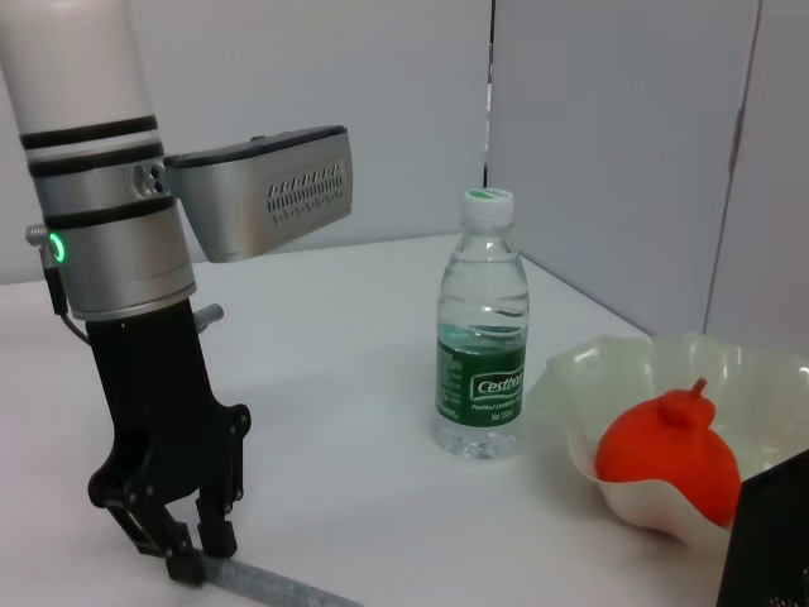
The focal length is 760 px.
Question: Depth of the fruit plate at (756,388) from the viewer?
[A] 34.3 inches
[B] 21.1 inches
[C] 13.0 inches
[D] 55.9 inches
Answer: [B]

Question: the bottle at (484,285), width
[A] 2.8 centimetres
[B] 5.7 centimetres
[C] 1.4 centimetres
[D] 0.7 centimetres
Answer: [B]

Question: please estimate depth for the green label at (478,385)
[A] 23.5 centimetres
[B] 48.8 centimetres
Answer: [B]

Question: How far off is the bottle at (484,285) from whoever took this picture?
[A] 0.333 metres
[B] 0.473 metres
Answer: [B]

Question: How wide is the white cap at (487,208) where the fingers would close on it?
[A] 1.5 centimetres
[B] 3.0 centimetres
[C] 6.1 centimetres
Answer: [B]

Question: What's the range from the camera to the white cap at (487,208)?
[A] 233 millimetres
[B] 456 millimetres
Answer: [B]

